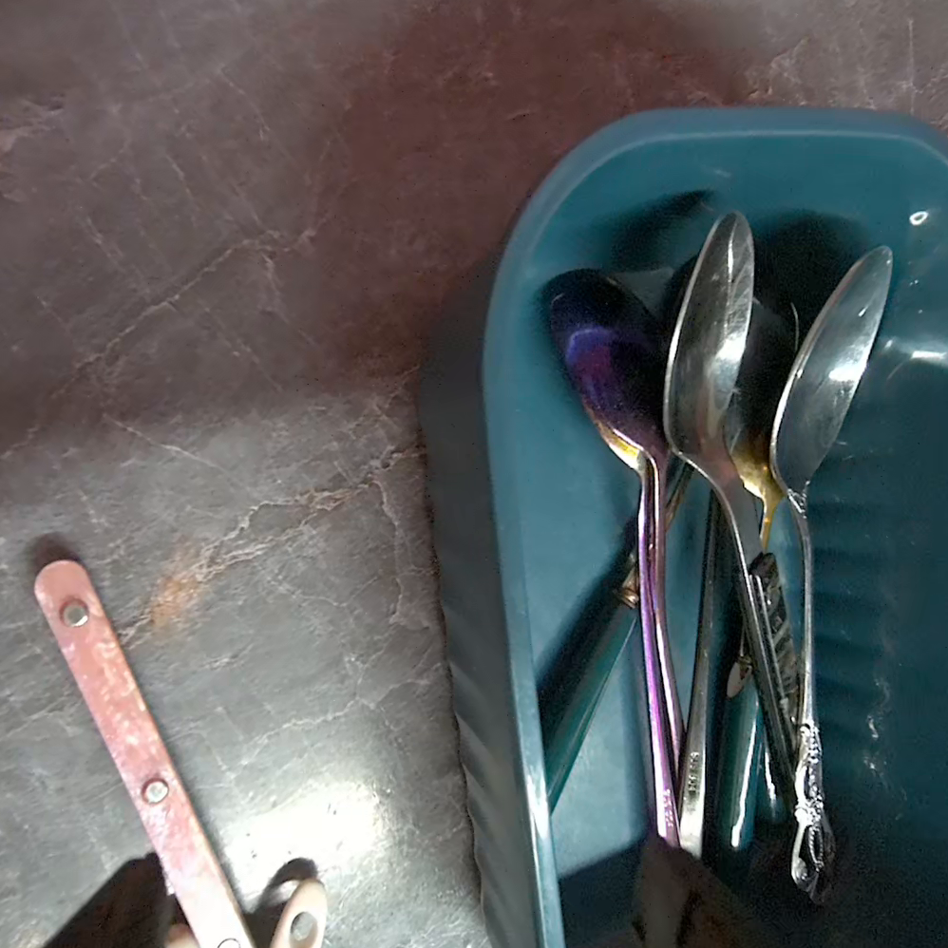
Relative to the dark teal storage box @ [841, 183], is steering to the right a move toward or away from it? toward
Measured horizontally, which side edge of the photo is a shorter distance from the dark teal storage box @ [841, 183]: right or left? right
